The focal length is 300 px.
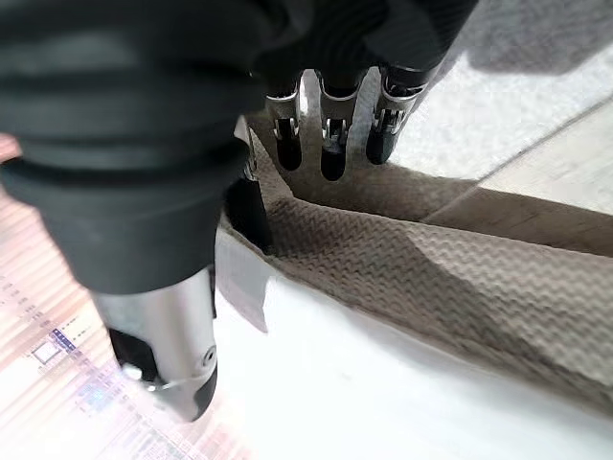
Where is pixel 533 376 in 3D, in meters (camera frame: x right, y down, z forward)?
(0.069, 0.038, 0.086)

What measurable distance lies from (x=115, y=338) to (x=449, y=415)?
98 millimetres

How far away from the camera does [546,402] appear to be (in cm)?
8.1

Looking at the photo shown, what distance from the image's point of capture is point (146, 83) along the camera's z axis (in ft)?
0.14

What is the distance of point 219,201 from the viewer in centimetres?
6.5

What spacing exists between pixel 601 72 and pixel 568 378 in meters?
0.11

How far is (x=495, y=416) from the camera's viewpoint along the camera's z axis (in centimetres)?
8.8

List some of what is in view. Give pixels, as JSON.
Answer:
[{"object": "woven cover", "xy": [430, 277]}]

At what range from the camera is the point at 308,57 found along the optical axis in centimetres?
7.4

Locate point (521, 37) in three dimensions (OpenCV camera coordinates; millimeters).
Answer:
(86, -78, 113)

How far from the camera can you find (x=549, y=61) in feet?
0.37

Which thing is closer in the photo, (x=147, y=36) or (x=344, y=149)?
(x=147, y=36)

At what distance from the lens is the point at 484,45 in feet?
0.40

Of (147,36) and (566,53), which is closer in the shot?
(147,36)

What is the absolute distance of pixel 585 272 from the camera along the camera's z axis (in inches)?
3.96

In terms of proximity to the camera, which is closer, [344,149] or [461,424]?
[461,424]

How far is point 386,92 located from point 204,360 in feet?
0.39
